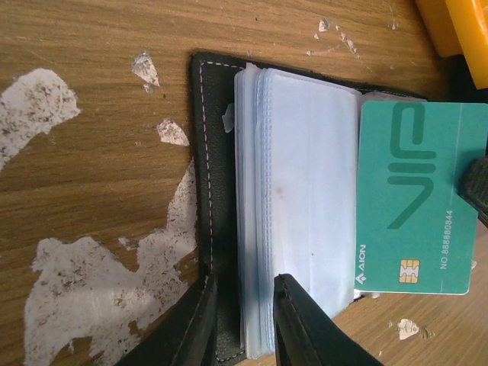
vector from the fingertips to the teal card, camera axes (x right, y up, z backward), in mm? (73, 17, -31)
